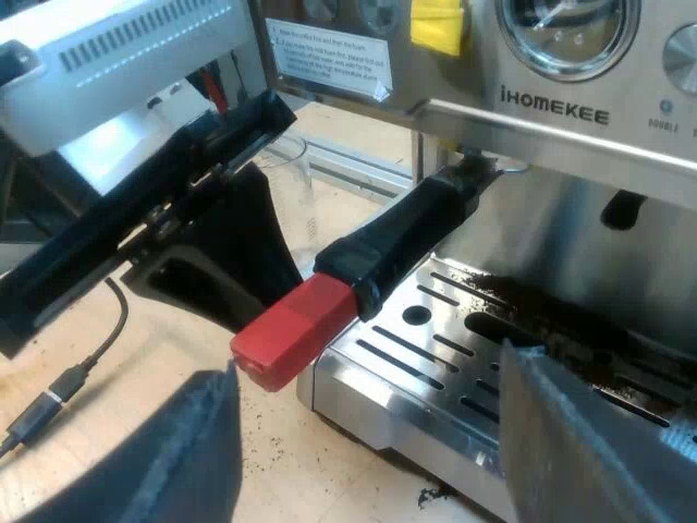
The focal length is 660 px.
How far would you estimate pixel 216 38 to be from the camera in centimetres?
24.0

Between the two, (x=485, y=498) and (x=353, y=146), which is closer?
(x=485, y=498)

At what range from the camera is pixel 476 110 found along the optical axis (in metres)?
0.26

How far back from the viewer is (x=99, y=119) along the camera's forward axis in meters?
0.23

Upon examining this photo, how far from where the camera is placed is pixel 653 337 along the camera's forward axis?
1.312 ft

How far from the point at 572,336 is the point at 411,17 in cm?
23.7

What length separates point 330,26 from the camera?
10.94 inches

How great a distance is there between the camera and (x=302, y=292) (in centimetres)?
25.3

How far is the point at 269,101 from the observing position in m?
0.29

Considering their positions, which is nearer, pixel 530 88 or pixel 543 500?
pixel 543 500

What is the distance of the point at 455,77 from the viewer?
0.832 ft

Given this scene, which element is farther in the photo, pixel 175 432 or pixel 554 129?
pixel 554 129

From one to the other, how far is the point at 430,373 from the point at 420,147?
0.14 meters

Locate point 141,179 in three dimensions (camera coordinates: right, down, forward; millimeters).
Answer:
(-75, -32, 230)

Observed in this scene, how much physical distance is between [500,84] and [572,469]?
0.18m

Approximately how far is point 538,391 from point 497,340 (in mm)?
313

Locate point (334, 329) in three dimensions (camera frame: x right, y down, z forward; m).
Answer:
(-0.009, 0.021, 0.249)
